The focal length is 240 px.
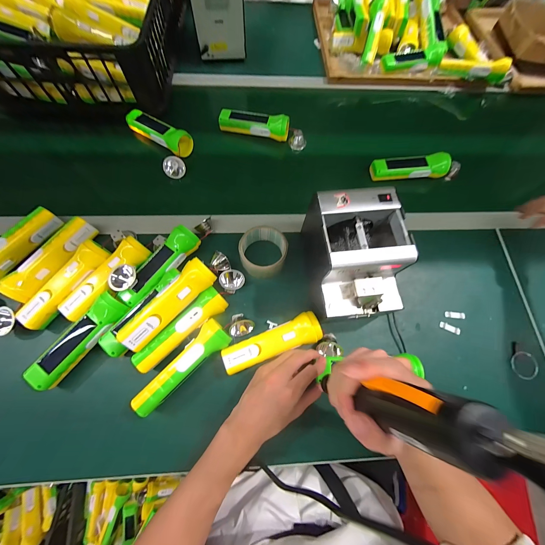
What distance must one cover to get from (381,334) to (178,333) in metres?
0.35

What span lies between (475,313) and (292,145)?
532 millimetres

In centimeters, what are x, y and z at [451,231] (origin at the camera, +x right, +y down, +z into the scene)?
(44.6, -10.3, 59.3)

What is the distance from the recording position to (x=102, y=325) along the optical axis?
1.246 ft

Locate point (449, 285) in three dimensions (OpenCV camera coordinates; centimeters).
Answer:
(35.0, 2.6, 47.0)

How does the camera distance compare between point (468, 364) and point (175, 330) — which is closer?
point (175, 330)

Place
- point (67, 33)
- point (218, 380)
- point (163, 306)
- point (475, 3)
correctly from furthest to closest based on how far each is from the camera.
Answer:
point (475, 3) > point (67, 33) > point (218, 380) > point (163, 306)

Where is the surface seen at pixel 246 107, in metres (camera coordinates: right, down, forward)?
(-0.087, -0.556, 0.803)

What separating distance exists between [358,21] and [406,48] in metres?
0.16

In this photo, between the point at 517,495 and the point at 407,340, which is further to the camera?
the point at 517,495

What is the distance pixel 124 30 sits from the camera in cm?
51.5

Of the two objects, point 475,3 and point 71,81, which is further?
point 475,3

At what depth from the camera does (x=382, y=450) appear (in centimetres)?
19.4

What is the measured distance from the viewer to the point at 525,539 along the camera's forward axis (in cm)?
27.7

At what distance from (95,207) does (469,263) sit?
3.879 ft

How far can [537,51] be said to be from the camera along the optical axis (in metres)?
0.68

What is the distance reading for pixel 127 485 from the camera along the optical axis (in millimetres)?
803

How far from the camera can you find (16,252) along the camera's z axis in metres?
0.42

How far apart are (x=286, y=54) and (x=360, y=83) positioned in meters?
0.36

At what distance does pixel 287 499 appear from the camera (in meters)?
0.37

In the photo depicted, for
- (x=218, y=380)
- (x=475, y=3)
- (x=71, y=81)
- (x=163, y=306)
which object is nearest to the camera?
(x=163, y=306)

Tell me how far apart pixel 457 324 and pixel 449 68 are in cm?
71.6

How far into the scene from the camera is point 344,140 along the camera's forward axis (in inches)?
37.86
